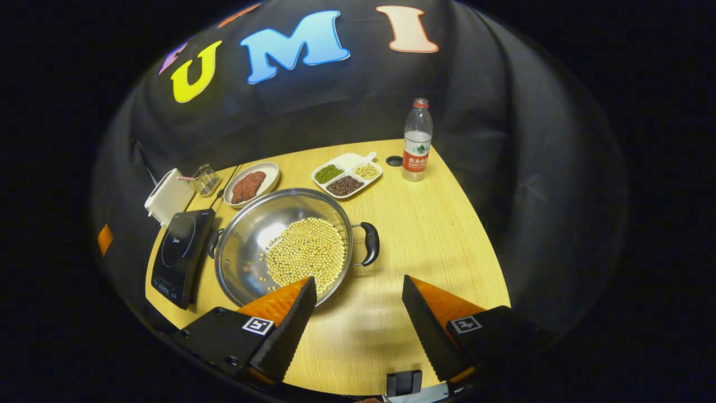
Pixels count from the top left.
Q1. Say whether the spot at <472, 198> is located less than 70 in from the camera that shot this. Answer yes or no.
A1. yes

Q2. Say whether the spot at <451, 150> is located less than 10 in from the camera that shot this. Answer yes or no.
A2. no

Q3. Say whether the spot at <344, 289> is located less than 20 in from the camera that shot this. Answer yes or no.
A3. yes

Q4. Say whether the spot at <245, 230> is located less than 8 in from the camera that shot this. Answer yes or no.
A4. no

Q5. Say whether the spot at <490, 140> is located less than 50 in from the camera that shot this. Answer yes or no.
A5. yes

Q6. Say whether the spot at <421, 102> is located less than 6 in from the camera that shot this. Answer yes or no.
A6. no

